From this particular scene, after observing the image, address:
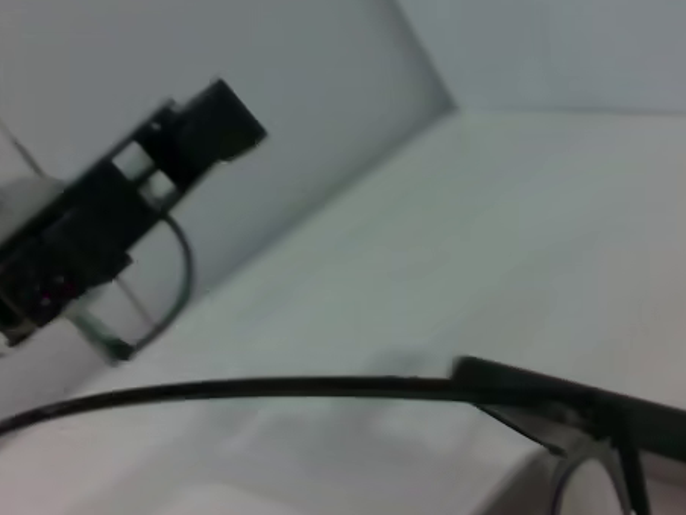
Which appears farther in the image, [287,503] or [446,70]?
[446,70]

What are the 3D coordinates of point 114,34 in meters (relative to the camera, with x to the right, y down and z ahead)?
(-0.182, -0.178, 0.722)

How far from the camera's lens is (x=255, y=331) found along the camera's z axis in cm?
63.6

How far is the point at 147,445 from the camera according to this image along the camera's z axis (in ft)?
1.94

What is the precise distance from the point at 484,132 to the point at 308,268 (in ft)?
0.59

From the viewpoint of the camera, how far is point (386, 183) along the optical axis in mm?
739

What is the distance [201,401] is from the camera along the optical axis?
23.32 inches

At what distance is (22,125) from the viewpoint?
71.6cm

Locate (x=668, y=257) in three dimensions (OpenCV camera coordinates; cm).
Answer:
(16.7, 0.0, 48.0)

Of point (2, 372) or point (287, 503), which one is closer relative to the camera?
point (287, 503)

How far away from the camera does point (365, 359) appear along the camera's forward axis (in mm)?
538

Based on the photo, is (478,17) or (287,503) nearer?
(287,503)

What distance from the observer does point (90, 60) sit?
721 millimetres

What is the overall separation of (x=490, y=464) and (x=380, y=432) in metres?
0.07

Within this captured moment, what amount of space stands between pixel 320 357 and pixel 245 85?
0.30 meters

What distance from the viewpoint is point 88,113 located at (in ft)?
2.40

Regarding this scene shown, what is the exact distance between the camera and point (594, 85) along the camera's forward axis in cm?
66.3

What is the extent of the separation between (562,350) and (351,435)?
0.12 m

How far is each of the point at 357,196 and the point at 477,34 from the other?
161 mm

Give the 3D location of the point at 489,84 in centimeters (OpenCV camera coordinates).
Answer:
(12.2, -14.4, 76.3)
